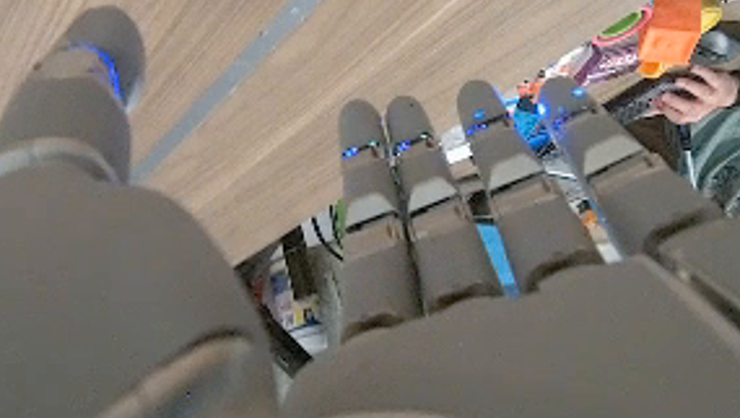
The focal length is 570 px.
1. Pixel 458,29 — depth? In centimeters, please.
37 cm
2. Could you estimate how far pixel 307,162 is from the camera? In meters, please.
0.45 m
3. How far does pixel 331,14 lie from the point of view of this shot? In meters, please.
0.31 m
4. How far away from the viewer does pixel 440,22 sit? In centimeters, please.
35 cm
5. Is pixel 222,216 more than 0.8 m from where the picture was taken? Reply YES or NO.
NO
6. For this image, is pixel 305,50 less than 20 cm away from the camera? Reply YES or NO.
NO
